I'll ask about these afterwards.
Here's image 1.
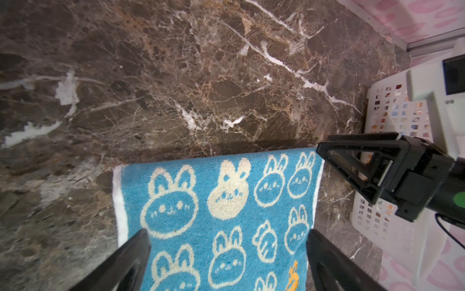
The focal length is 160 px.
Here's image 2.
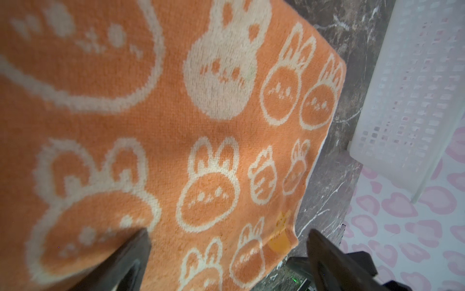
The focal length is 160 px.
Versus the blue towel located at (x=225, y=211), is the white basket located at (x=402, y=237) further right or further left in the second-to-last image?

right

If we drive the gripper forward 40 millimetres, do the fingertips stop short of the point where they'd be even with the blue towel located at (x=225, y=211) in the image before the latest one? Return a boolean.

true

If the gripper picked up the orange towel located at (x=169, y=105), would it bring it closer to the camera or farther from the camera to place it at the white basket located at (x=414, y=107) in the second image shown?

farther

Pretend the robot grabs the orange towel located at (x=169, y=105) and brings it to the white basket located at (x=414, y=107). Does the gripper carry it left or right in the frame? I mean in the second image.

right

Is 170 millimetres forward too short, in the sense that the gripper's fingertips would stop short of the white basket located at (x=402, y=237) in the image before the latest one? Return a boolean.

false

